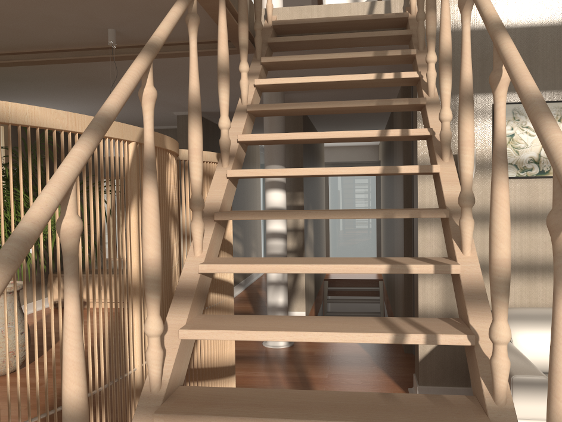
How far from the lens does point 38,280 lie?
692 centimetres

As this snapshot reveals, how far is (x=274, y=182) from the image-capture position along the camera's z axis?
16.2ft

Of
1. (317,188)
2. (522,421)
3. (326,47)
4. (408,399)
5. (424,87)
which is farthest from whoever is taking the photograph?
(317,188)

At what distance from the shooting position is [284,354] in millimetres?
4730

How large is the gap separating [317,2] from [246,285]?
457cm

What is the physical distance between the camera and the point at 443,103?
2.15 metres

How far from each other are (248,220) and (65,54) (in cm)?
517

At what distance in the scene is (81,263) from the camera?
1448 millimetres

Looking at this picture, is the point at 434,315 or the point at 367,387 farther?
the point at 367,387

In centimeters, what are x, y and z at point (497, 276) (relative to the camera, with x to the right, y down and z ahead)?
(54, 17, 132)

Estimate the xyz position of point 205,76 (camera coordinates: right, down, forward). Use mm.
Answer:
(-616, -1093, 4322)

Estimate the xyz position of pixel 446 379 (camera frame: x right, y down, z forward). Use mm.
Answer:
(1111, 1133, 3520)

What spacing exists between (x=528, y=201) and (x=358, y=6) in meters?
1.70

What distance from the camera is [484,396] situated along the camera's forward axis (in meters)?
1.36

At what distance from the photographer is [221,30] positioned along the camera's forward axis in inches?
89.3

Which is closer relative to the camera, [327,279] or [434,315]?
[434,315]

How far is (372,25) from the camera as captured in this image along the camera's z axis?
346 cm

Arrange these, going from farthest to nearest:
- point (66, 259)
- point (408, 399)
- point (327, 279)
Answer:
1. point (327, 279)
2. point (408, 399)
3. point (66, 259)

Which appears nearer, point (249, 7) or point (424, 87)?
point (424, 87)

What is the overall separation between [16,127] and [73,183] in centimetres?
625

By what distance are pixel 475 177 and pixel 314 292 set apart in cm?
406

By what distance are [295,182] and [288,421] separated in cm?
466

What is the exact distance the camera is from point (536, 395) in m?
2.38
